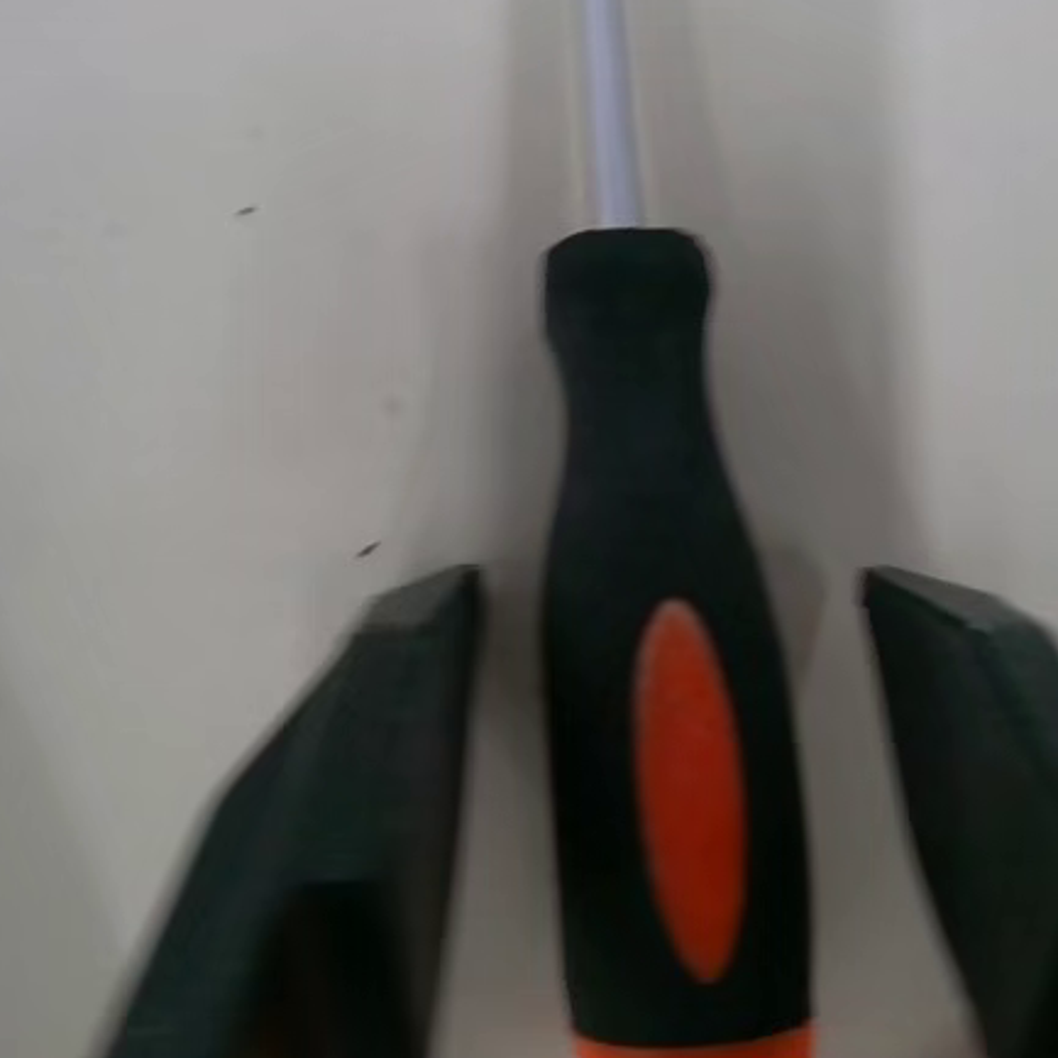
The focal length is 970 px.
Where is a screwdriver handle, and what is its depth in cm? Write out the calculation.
Pixel: (670, 697)
Opposite edges: (547, 677), (783, 661)
Size in pixels = sqrt((783 - 547)**2 + (677 - 661)**2) = 237 px
Actual size ~ 2.2 cm
Distance = focal length * actual size / size in pixels = 970 * 2.2 / 237 = 9.0 cm
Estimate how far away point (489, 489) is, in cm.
10.5
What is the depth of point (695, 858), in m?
0.09
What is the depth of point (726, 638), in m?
0.09
